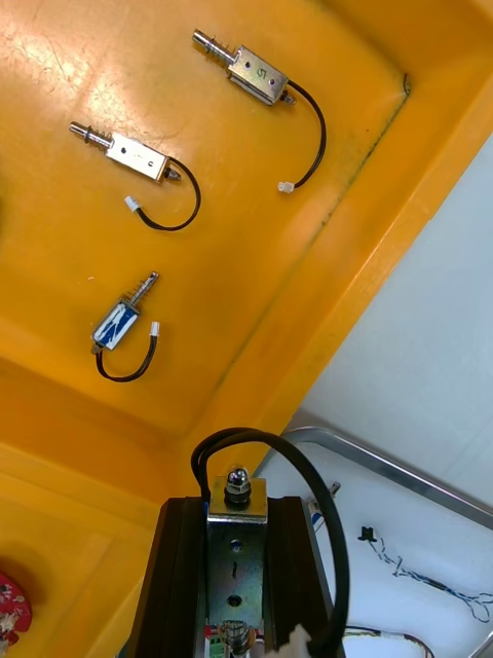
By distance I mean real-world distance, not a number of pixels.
distance from the spot at (256, 504) to the spot at (177, 176)? Tell me briefly. 0.179 m or so.
Which of the two, the spot at (177, 176) or the spot at (256, 504), is further from the camera? Answer in a sentence. It would be the spot at (177, 176).
Depth order question: does the spot at (390, 592) come after the spot at (187, 202) going away from the camera? yes
How far into the scene is the spot at (318, 215), counting from the camera? Answer in a sentence. The depth is 0.250 m.
How far away from the viewer does the spot at (48, 224) sit? Answer in a sentence. That's 0.228 m.
Estimate how far the spot at (390, 592) lies from the spot at (433, 514) in the physical scene. Answer in a sentence. It's about 0.086 m.
Estimate the camera's range to the spot at (433, 514). Tell me briefly. Around 0.333 m.
